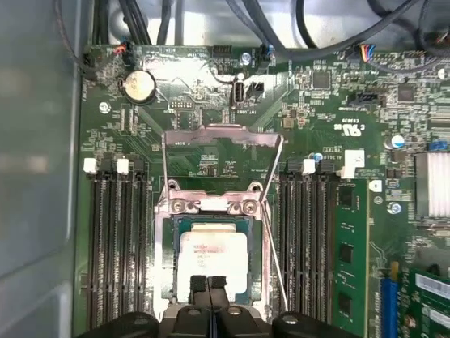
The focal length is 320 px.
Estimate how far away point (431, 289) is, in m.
0.171
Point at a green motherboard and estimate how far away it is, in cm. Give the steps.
Position in the image: (350, 126)
Edges: (79, 186), (416, 205)
Apparent span = √((416 − 79)² + (205 − 186)²) = 338 px
Actual span ≈ 22.5 cm
Distance = focal length × actual span ÷ apparent span = 320 × 22.5 ÷ 338 = 21.3 cm
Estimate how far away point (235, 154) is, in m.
0.215
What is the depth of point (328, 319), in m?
0.204
